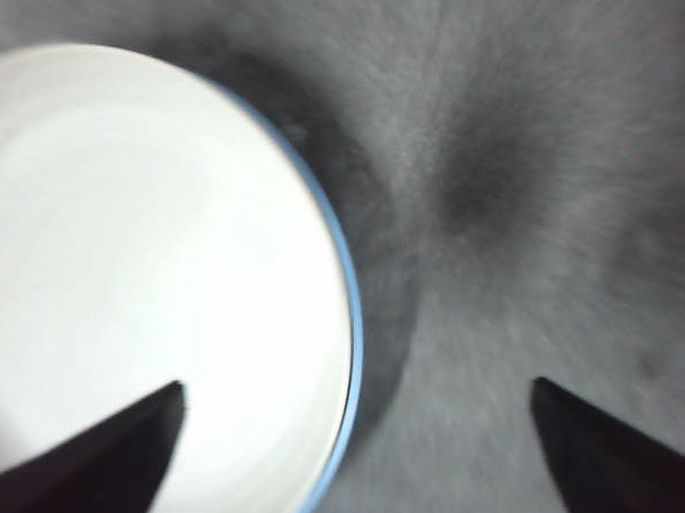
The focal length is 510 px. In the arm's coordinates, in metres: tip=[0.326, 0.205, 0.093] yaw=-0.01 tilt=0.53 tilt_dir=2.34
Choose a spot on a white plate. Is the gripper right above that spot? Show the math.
White plate: at (155, 261)
Going straight down, the gripper lands at: (425, 356)
Offset right in the picture ≈ -0.102 m
Offset up in the picture ≈ 0.032 m
Picture right, in the arm's axes = (cos(yaw), sin(yaw)) = (cos(-0.01), sin(-0.01)) = (1.000, -0.010)
Picture up, in the arm's axes = (-sin(yaw), cos(yaw)) = (0.010, 1.000)
Move = offset right × picture right + offset up × picture up = -0.102 × (1.000, -0.010) + 0.032 × (0.010, 1.000) = (-0.102, 0.033) m
Goal = tip + move = (0.326, 0.205) + (-0.102, 0.033) = (0.224, 0.238) m
Length of the move = √((-0.102)² + 0.033²) = 0.107 m
Lined up (within 0.02 m)? 0.107 ≥ 0.02, so no
